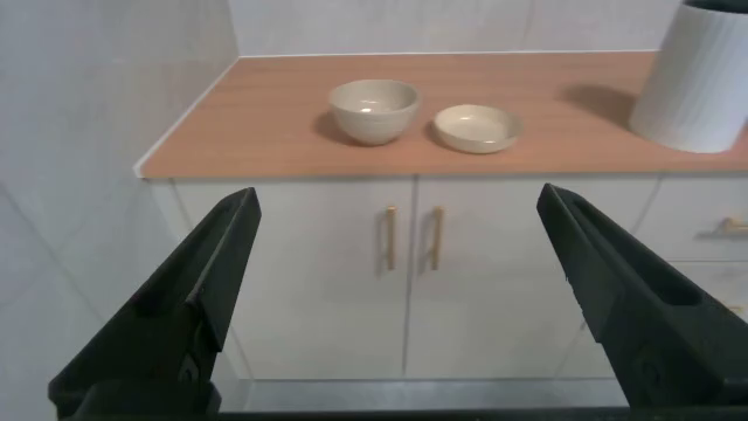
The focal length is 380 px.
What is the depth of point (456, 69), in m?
0.883
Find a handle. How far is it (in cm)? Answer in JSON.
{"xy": [437, 209], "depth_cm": 60.9}
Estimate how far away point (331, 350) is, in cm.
87.4
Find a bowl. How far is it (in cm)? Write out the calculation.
Location: (380, 118)
Edge pixels: (332, 112), (415, 112)
Size in pixels = 415 - 332 = 83 px
Real size ≈ 11.9 cm
Depth = focal length * real size / size in pixels = 380 * 11.9 / 83 = 54.5 cm
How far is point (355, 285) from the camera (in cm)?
73.4
